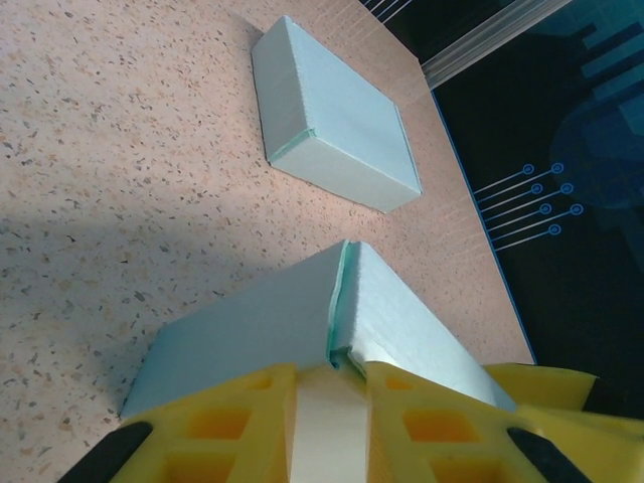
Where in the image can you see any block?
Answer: column 337, row 121
